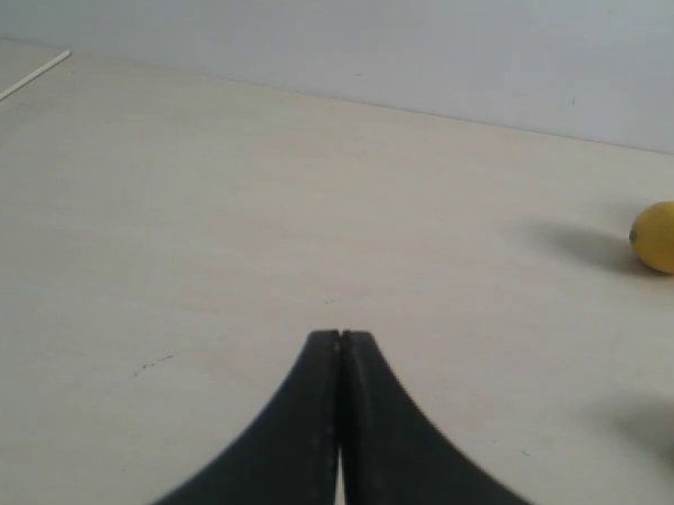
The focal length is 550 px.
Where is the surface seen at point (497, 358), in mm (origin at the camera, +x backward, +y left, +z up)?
(-364, -105, -69)

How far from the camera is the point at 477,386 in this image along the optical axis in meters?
0.34

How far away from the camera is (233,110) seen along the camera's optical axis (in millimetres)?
600

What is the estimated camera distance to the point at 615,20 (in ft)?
1.90

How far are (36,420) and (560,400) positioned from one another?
296 mm

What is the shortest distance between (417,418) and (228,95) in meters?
0.60

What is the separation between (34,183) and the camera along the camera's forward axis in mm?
447

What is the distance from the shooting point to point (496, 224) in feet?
1.61

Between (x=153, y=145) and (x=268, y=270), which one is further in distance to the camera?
(x=153, y=145)

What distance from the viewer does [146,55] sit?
659mm

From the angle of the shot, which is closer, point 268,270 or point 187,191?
point 268,270

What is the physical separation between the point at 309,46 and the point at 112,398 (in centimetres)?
46.4

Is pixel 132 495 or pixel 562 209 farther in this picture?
pixel 562 209

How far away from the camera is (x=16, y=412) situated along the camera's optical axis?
11.46 inches

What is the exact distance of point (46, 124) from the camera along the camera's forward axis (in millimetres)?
522

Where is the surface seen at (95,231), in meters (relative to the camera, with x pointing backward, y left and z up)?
(-0.410, 0.178, 0.016)

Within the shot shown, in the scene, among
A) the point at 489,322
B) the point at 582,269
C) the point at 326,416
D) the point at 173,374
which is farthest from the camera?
the point at 582,269

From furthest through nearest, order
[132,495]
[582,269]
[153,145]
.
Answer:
[153,145]
[582,269]
[132,495]

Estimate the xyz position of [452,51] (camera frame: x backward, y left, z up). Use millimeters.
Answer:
(-617, -131, 228)

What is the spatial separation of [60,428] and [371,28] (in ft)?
1.65

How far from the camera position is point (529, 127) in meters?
0.66

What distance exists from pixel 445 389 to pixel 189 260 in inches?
7.80

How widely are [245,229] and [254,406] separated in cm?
16.3
